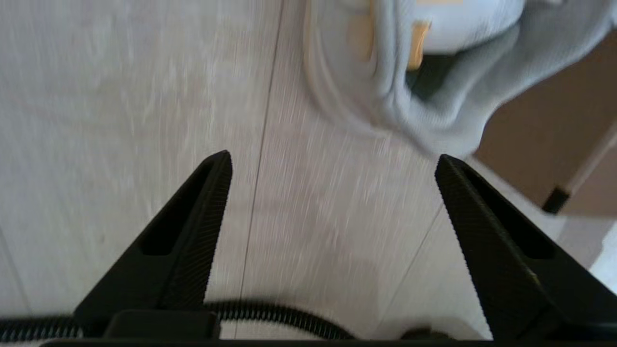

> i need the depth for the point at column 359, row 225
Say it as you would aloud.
thirty-three centimetres
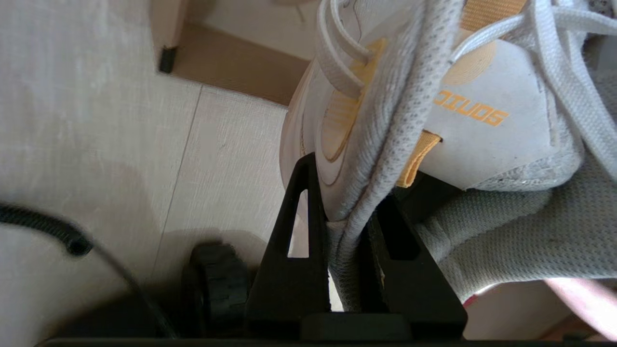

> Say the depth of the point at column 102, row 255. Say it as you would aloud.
forty-three centimetres
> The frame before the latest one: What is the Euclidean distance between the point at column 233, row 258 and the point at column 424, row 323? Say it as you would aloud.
thirty-two centimetres
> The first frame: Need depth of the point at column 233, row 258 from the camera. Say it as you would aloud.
thirty-one centimetres
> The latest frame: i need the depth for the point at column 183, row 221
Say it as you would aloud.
forty-six centimetres
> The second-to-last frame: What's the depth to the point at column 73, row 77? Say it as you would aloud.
twenty centimetres
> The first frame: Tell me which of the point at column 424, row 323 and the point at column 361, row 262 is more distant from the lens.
the point at column 424, row 323
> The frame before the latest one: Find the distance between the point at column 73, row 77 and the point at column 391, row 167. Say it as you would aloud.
twenty-six centimetres
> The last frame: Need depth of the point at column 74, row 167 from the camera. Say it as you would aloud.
thirty-four centimetres
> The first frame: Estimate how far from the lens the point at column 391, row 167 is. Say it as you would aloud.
thirty centimetres
